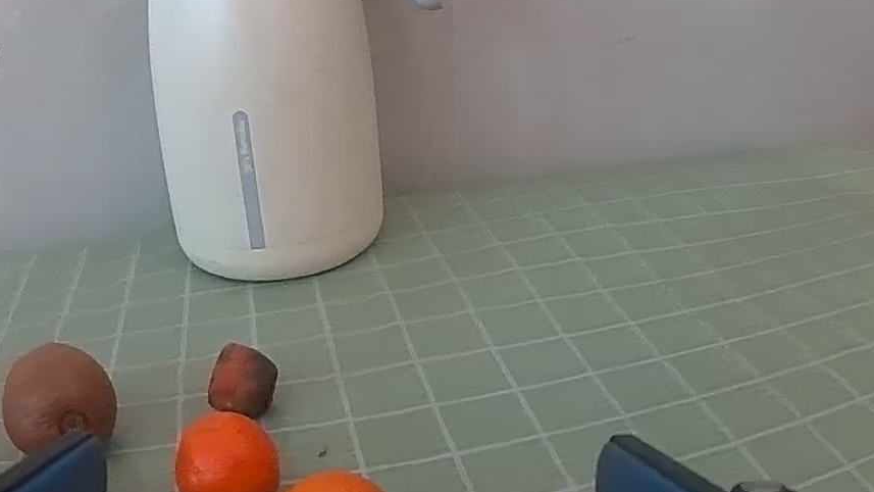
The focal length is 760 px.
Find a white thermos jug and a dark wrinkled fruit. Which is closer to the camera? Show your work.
White thermos jug: at (260, 54), depth: about 37.5 cm
Dark wrinkled fruit: at (244, 377), depth: about 30.3 cm
Comparison: 30.3 < 37.5
Answer: dark wrinkled fruit
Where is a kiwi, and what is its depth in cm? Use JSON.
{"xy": [56, 390], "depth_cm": 27.5}
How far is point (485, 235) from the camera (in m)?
0.457
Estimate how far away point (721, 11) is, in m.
0.522
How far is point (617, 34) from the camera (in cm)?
51.9
